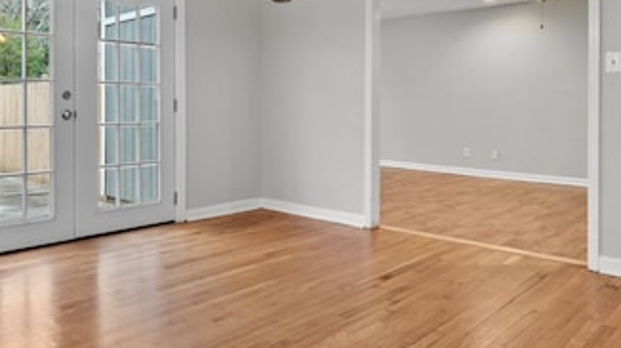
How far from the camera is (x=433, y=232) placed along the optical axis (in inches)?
185

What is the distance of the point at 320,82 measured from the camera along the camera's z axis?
5.04m

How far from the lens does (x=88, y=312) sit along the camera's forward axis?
272cm

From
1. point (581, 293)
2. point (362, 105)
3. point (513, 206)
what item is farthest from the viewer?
point (513, 206)

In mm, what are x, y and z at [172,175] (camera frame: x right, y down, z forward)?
(-1225, 13, 4778)

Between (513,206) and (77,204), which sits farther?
(513,206)

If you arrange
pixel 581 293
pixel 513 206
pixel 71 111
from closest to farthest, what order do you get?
pixel 581 293 < pixel 71 111 < pixel 513 206

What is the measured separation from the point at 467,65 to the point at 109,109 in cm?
578

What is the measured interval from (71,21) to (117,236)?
1.70m

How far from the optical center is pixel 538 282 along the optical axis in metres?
3.49

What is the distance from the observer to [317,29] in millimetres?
5016

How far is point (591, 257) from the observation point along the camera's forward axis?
377 centimetres

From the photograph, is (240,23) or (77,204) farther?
(240,23)

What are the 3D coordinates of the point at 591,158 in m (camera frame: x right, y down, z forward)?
(1.75, -0.11, 3.74)

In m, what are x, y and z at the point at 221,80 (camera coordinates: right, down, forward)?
(-0.85, -0.88, 5.11)

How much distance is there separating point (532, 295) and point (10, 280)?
9.75 feet

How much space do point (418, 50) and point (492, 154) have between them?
1983 millimetres

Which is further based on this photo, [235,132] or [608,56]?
[235,132]

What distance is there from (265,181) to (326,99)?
3.58 ft

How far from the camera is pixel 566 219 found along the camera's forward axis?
5.39 m

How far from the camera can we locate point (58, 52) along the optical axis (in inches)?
151

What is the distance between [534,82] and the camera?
309 inches

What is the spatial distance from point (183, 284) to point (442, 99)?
6383 mm
